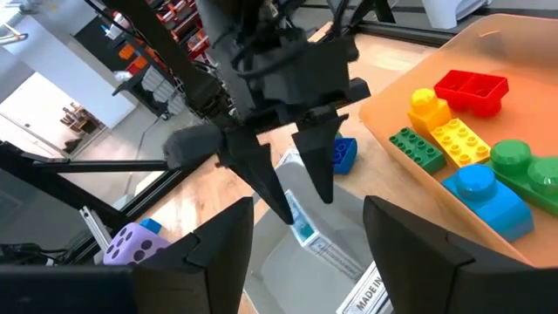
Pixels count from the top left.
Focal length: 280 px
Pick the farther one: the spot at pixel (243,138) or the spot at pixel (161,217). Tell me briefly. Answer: The spot at pixel (161,217) is farther.
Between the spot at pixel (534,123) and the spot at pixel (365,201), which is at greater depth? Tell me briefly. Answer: It would be the spot at pixel (534,123).
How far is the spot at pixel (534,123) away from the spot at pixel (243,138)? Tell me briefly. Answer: Around 28.5 centimetres.
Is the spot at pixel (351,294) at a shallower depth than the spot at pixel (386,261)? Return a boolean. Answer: false
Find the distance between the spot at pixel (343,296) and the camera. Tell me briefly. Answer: 27.2 centimetres.
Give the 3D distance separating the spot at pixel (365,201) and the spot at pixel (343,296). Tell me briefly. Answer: ~20.8 centimetres
